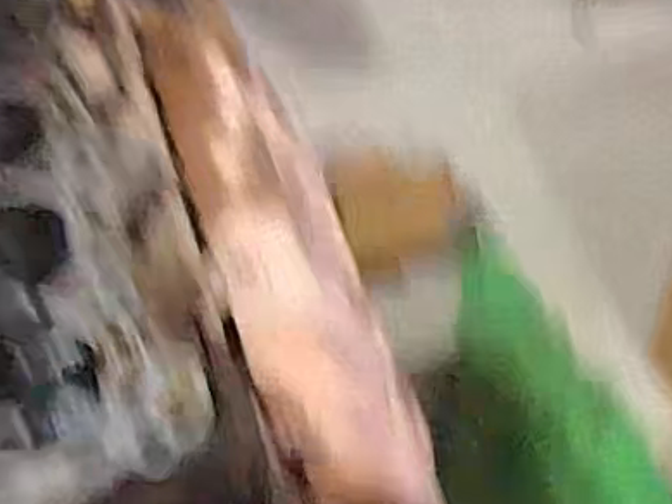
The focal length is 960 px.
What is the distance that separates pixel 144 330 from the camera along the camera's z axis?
17.51 inches

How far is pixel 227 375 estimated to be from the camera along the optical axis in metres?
0.43

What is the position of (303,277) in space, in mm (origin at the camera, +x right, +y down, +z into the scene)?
(-17, 13, 487)

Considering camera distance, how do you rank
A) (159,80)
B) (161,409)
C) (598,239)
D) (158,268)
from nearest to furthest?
(161,409) → (158,268) → (159,80) → (598,239)

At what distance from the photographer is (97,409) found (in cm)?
41.7

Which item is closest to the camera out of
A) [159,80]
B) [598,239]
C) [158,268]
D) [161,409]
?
[161,409]

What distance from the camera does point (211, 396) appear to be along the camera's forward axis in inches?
16.82

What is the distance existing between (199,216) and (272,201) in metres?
0.04

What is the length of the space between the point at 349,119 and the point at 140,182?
1.05 m

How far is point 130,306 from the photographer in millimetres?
454

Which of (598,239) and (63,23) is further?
(598,239)

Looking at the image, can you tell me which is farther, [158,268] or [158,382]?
[158,268]

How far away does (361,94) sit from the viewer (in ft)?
5.19

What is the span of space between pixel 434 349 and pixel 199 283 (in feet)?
2.55

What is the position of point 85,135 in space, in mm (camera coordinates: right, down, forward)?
(-136, -63, 521)

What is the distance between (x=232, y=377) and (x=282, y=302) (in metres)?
0.05

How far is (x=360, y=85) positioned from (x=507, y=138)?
11.47 inches

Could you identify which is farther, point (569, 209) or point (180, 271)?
point (569, 209)

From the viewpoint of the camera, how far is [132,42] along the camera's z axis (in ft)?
1.90

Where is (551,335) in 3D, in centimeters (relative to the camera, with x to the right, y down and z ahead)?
(27.0, 10.5, 121.3)

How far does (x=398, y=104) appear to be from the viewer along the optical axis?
1541 mm

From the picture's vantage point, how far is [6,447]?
40.3 cm

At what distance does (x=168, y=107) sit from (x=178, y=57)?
0.04m
